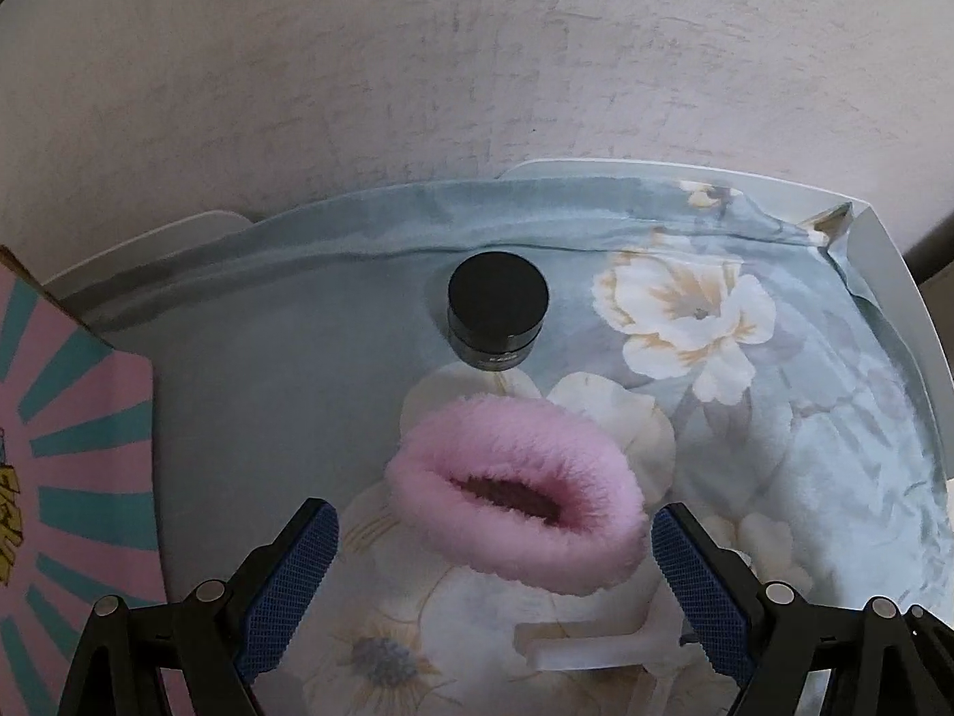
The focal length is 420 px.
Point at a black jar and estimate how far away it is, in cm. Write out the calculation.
Location: (497, 312)
Edge pixels: (493, 372), (500, 251)
Size in pixels = sqrt((500 - 493)**2 + (372 - 251)**2) = 121 px
Real size ~ 4.5 cm
Depth = focal length * real size / size in pixels = 420 * 4.5 / 121 = 15.6 cm
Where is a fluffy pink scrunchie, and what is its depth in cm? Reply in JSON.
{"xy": [517, 496], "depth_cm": 13.1}
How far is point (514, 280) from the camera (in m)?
0.145
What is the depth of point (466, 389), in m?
0.150
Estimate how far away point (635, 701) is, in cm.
11.8
